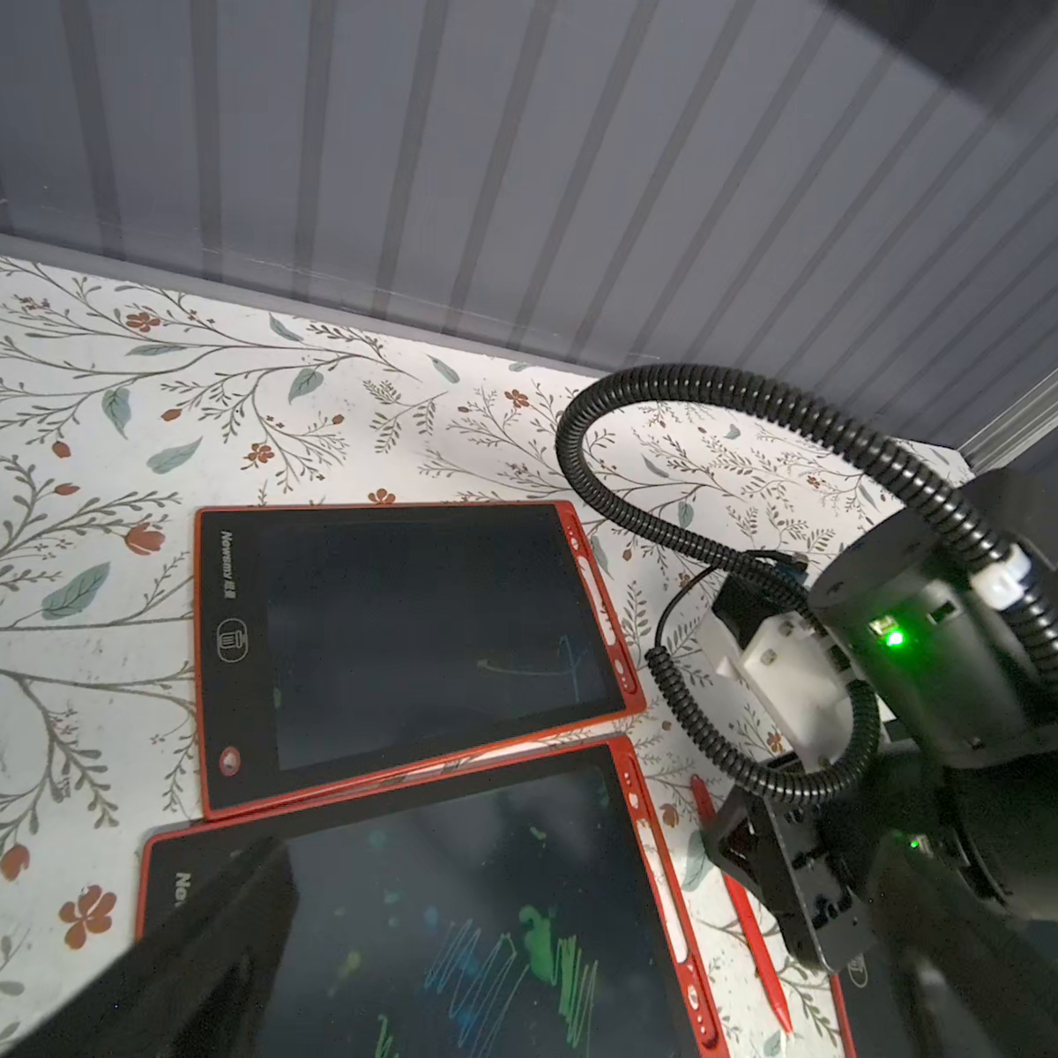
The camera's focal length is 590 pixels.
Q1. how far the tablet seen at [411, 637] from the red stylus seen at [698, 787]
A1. 179 millimetres

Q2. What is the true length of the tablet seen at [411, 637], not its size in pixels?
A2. 224 millimetres

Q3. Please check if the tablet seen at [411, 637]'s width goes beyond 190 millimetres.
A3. no

